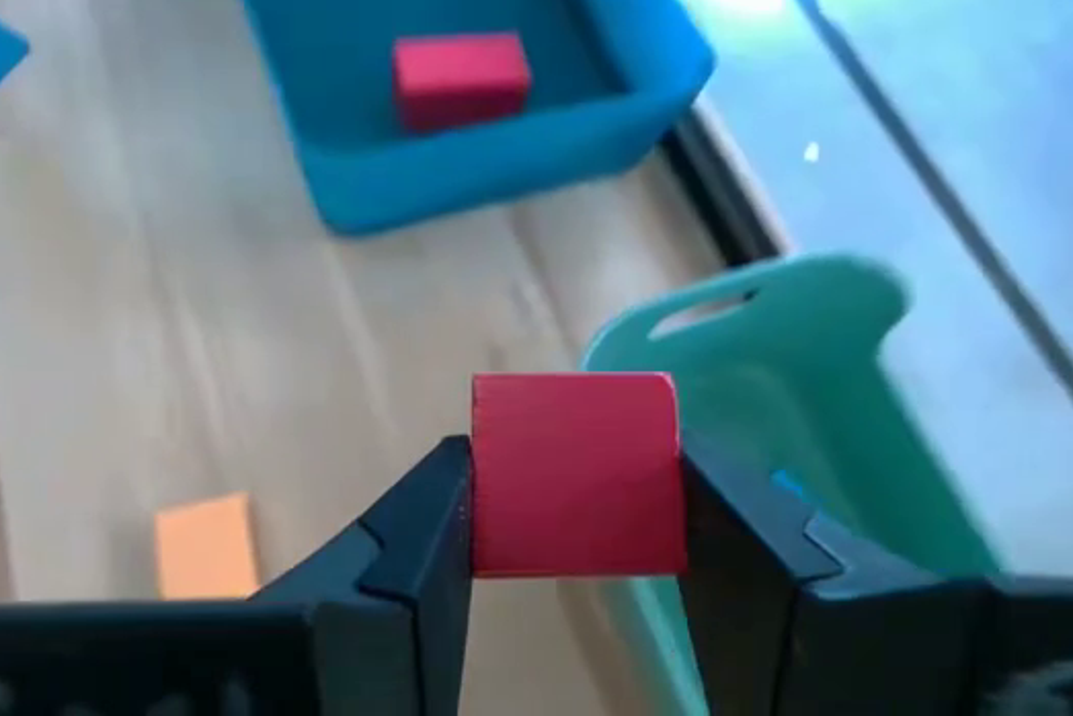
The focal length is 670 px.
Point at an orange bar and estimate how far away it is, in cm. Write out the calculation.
Location: (200, 530)
Endpoints: (157, 556), (250, 544)
Span in the image = √((250 − 157)² + (556 − 544)²) = 94 px
Real span ≈ 3.0 cm
Distance = focal length × real span ÷ span in the image = 670 × 3.0 ÷ 94 = 21.4 cm
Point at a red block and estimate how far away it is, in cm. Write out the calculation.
Location: (579, 507)
Endpoints: (579, 374), (579, 575)
Span in the image = 575 − 374 = 201 px
Real span ≈ 2.9 cm
Distance = focal length × real span ÷ span in the image = 670 × 2.9 ÷ 201 = 9.7 cm
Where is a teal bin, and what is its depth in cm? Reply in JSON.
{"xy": [762, 337], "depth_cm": 28.1}
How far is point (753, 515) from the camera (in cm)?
7.5
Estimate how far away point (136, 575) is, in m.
0.23
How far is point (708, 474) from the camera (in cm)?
8.7
